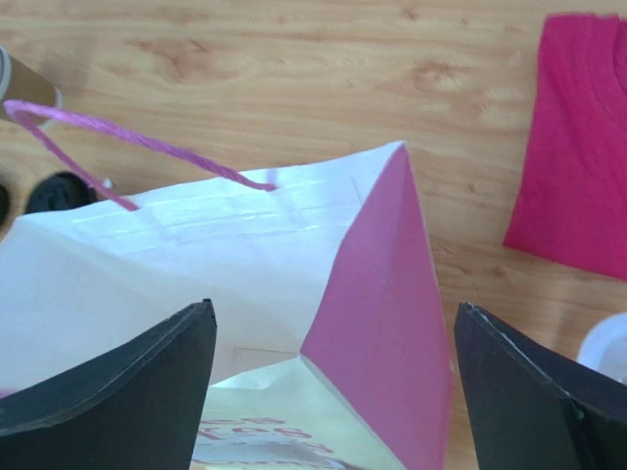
<question>How far is the surface at (79, 456) from me, looking through this camera (cm)? Reply in plain English.</question>
<answer>About 7.4 cm from the camera.</answer>
<question>Distance between the surface at (537, 355) and the surface at (211, 60) please
(in cm) Reply in plain English.</question>
<answer>I'd say 60.0 cm.</answer>
<question>Tell me how far into the scene the surface at (403, 64) sits, measured from the camera. (in cm) Reply in plain English.</question>
<answer>The camera is 53.5 cm from the surface at (403, 64).</answer>
